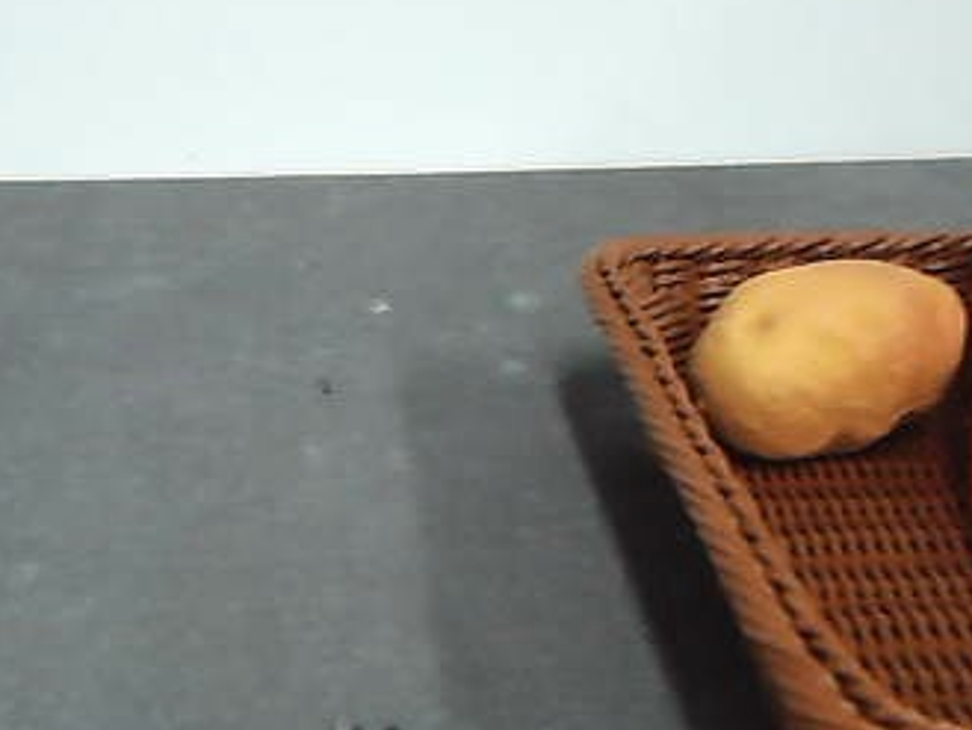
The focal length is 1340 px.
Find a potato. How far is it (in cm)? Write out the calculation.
Location: (822, 353)
Edges: (816, 265), (842, 450)
Size in the image = sqrt((842 - 816)^2 + (450 - 265)^2) = 187 px
Physical size: about 6.0 cm
Distance from the camera = focal length * physical size / size in the image = 1340 * 6.0 / 187 = 43.0 cm
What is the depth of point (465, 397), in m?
0.52
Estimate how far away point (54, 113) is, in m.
0.74
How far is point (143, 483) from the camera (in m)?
0.45
